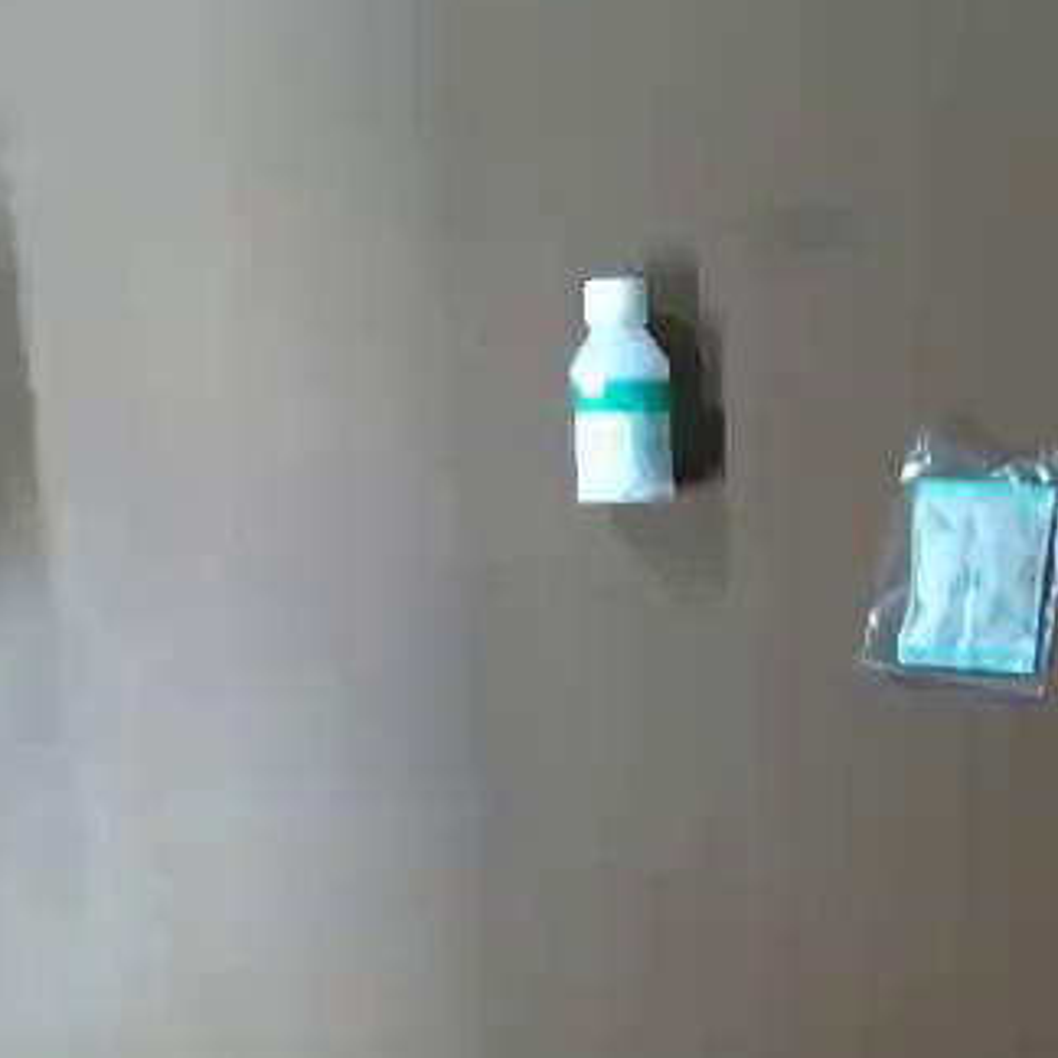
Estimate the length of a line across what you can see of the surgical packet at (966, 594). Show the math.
Physical size ≈ 11.2 cm
Opposite edges: (951, 679), (993, 448)
Apparent size = √((993 − 951)² + (679 − 448)²) = 235 px
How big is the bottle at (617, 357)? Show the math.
Physical size ≈ 9.9 cm
Opposite edges: (613, 279), (625, 501)
Apparent size = √((625 − 613)² + (501 − 279)²) = 222 px
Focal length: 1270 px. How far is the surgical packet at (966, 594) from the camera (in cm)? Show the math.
Depth = focal length × physical size ÷ apparent size = 1270 × 11.2 ÷ 235 = 60.5 cm
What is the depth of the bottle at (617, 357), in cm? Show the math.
Depth = focal length × physical size ÷ apparent size = 1270 × 9.9 ÷ 222 = 56.6 cm
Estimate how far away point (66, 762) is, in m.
0.656
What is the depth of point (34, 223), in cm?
61.4
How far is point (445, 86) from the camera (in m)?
0.589
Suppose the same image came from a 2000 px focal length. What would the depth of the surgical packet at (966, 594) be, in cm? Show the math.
Depth = focal length × physical size ÷ apparent size = 2000 × 11.2 ÷ 235 = 95.3 cm
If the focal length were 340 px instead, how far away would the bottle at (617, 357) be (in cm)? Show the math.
Depth = focal length × physical size ÷ apparent size = 340 × 9.9 ÷ 222 = 15.2 cm
